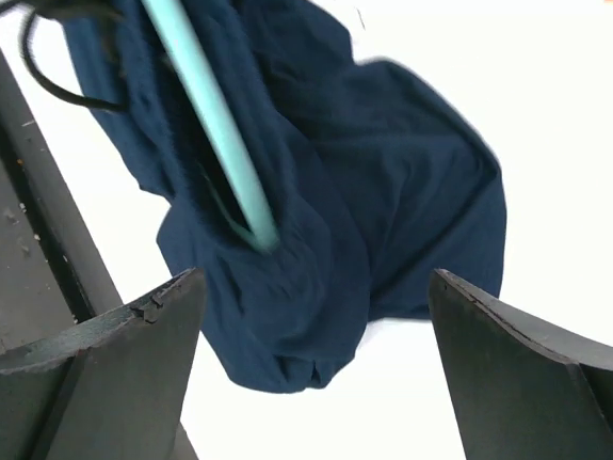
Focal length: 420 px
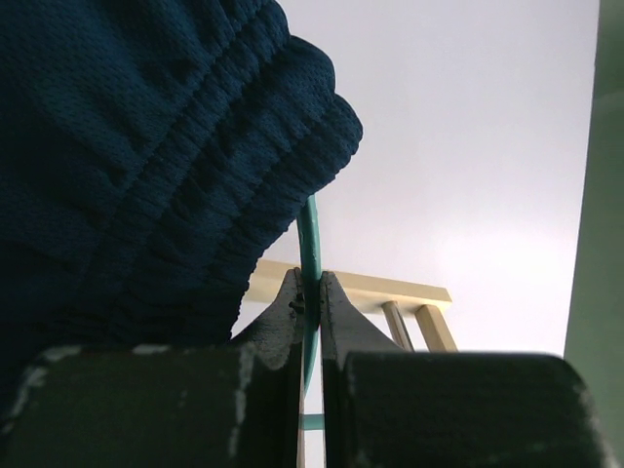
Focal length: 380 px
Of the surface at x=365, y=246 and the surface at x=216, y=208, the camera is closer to the surface at x=216, y=208.
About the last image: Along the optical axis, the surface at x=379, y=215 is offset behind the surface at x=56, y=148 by 29.7 centimetres.
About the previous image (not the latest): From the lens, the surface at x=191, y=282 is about 13.6 centimetres away.
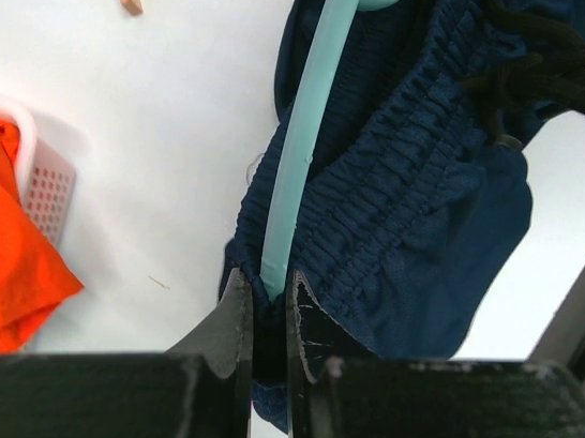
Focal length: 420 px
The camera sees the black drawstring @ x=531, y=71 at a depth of 14.6 centimetres.
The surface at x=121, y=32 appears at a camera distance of 44.2 centimetres.
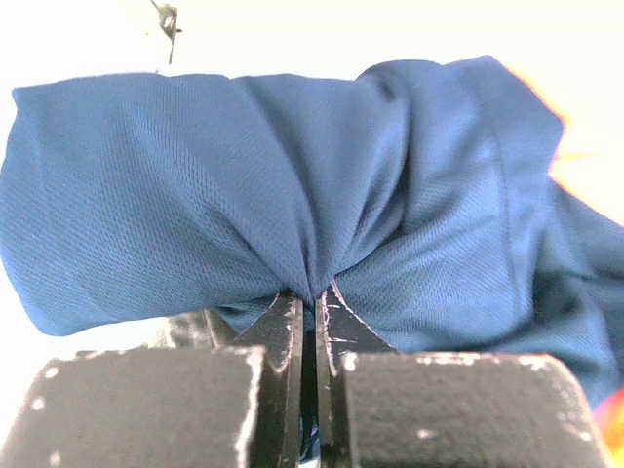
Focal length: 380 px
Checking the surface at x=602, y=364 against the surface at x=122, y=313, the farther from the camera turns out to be the surface at x=602, y=364.
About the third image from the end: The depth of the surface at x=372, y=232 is 37.1 centimetres.
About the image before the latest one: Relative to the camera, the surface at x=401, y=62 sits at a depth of 17.0 centimetres.
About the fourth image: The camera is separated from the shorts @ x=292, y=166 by 12.6 centimetres.
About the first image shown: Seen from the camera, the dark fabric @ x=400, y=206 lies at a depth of 32.2 centimetres.
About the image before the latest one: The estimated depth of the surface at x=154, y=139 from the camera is 42.4 centimetres.
